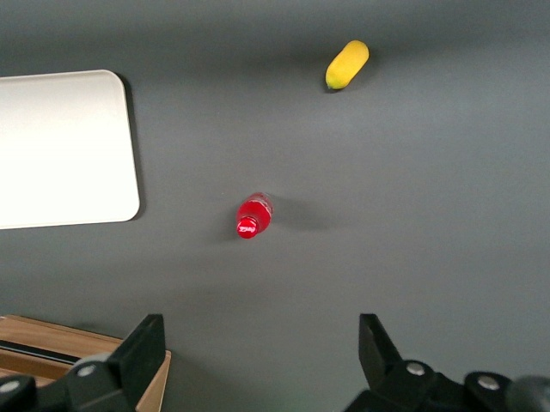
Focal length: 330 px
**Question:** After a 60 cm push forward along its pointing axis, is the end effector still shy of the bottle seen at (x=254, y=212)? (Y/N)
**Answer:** N

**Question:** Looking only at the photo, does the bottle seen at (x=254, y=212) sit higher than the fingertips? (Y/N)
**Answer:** Y.

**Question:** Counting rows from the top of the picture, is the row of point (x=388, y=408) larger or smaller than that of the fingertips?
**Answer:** The row number is larger for point (x=388, y=408).

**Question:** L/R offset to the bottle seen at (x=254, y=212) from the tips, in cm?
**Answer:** Approximately 2.5 cm left.

